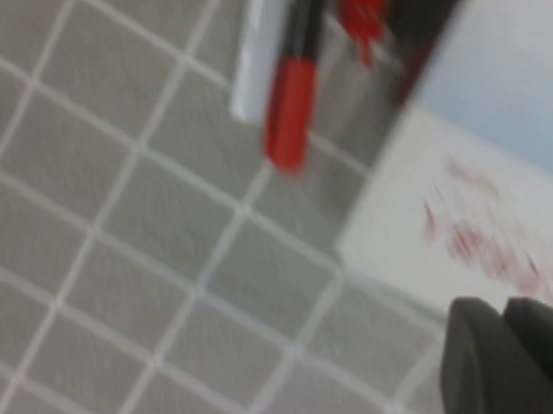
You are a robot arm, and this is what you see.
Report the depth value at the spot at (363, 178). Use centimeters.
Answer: 25.1 centimeters or so.
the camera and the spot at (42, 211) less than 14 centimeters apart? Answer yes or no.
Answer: No
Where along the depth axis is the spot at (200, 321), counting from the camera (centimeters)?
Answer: It's about 26.7 centimeters away.
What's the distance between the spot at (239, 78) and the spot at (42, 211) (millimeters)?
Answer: Estimated: 103 millimeters.
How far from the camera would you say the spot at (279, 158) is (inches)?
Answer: I'd estimate 9.6 inches.
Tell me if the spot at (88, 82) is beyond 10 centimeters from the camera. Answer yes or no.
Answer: Yes
